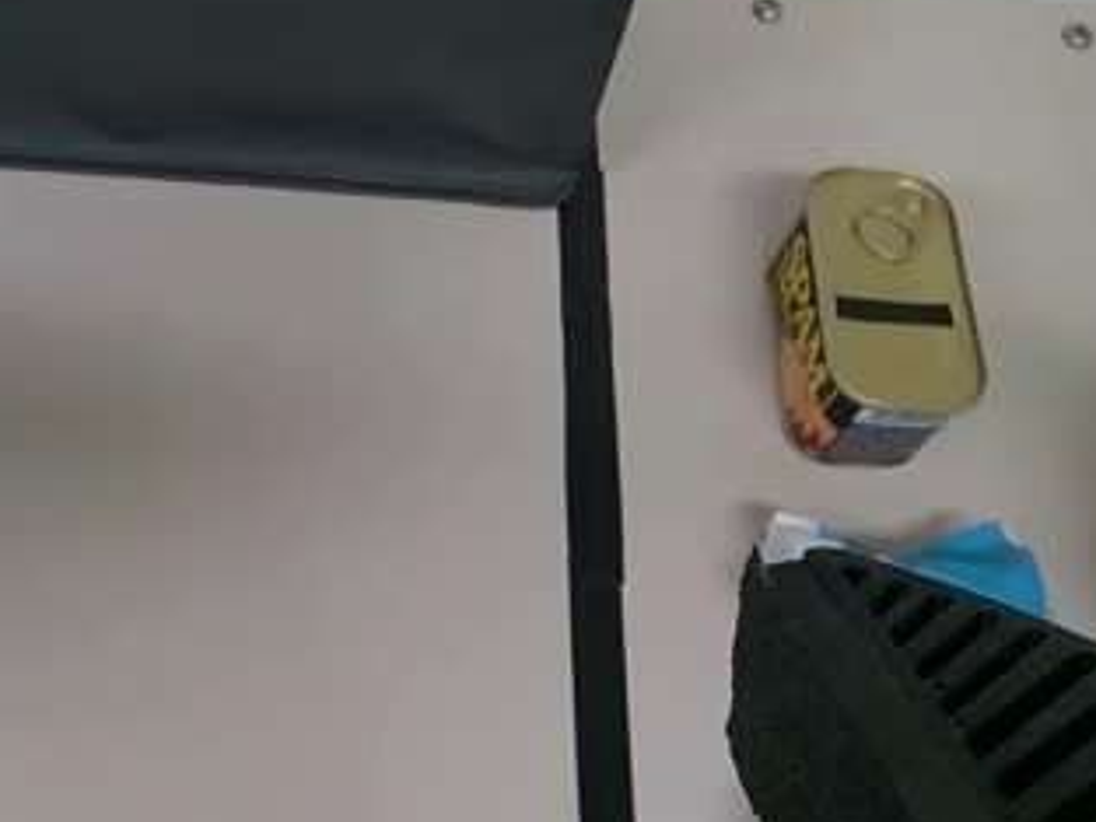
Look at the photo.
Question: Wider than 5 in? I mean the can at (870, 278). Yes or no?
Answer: No

